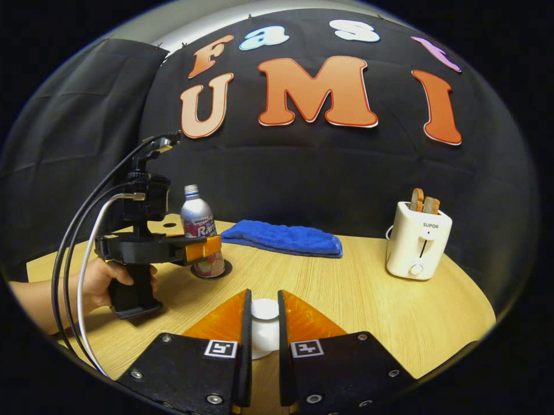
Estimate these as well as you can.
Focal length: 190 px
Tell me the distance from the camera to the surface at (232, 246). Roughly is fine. Its depth is about 511 millimeters.
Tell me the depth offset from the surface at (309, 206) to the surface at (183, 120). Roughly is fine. 114 millimeters farther.
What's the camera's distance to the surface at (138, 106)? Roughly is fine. About 732 millimeters from the camera.
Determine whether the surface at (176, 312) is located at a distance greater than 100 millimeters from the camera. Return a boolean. True
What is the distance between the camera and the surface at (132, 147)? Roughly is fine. Roughly 786 millimeters.
